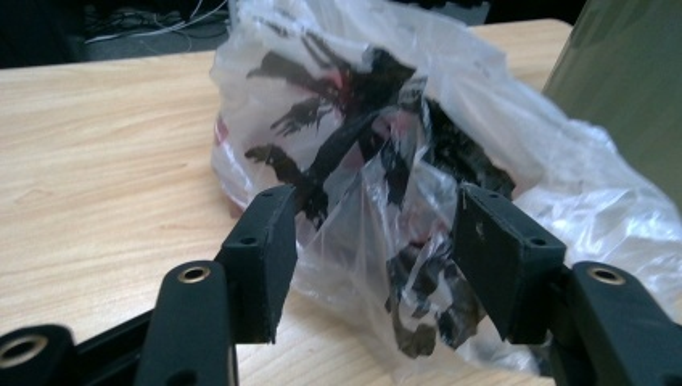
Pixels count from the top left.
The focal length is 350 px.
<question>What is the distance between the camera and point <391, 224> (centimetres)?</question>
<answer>15.3cm</answer>
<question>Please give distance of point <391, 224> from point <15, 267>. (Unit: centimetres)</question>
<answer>23.1cm</answer>
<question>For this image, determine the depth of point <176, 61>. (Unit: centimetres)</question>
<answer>37.5cm</answer>
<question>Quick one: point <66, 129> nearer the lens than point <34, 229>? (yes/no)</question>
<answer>no</answer>
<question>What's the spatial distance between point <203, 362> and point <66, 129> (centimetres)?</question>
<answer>33.3cm</answer>
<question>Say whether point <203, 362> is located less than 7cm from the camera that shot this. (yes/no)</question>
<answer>yes</answer>
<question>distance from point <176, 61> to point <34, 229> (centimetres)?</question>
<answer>22.2cm</answer>
